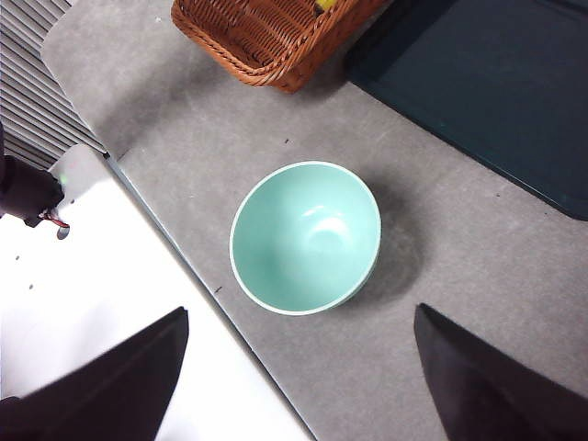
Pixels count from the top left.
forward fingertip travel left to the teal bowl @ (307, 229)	0.23 m
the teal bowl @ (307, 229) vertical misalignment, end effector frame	down: 0.07 m
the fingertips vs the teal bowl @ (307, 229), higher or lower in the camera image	lower
